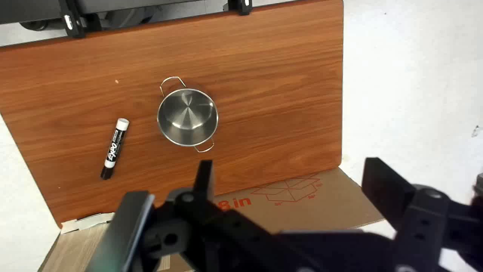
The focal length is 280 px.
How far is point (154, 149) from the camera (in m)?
0.505
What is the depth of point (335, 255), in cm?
8.7
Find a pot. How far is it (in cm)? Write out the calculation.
Position in the image: (187, 130)
Opposite edges: (158, 109), (218, 115)
Apparent size = √((218 − 158)² + (115 − 109)²) = 60 px
Physical size ≈ 10.0 cm
Depth = focal length × physical size / apparent size = 280 × 10.0 / 60 = 46.7 cm
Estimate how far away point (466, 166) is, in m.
1.564
